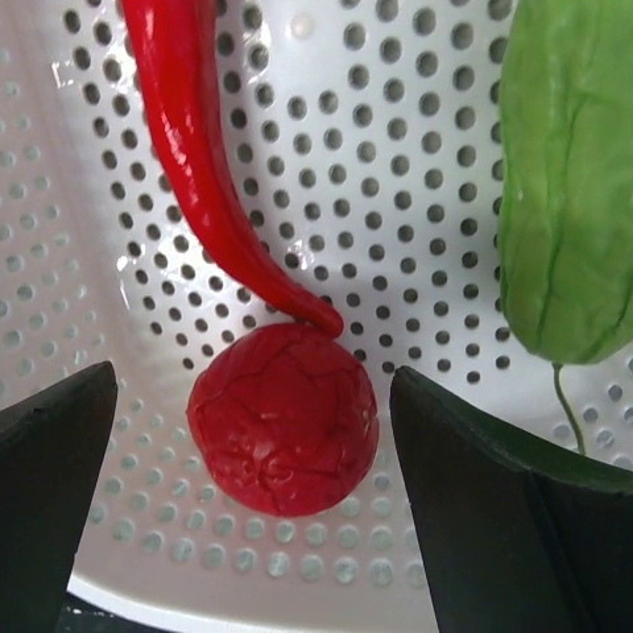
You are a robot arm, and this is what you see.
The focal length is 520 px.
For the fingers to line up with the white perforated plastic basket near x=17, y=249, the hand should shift 8.4 centimeters left.
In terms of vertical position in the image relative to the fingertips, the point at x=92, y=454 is further down.
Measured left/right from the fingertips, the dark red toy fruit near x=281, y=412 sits 1.0 centimeters right.
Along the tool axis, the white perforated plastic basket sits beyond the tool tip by 5.3 centimeters.
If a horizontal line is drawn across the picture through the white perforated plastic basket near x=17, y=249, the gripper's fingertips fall below it.
